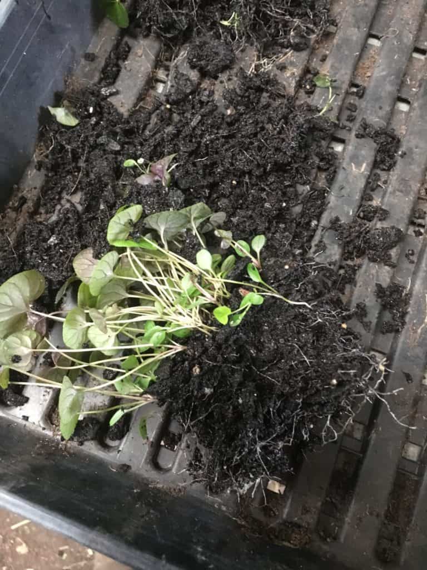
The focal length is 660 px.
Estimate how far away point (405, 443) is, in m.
0.344
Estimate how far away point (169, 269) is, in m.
0.341
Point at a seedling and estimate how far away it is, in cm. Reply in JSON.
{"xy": [153, 170], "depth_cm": 35.0}
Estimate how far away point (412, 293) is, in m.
0.359
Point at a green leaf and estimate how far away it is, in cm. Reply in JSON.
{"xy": [69, 407], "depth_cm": 30.5}
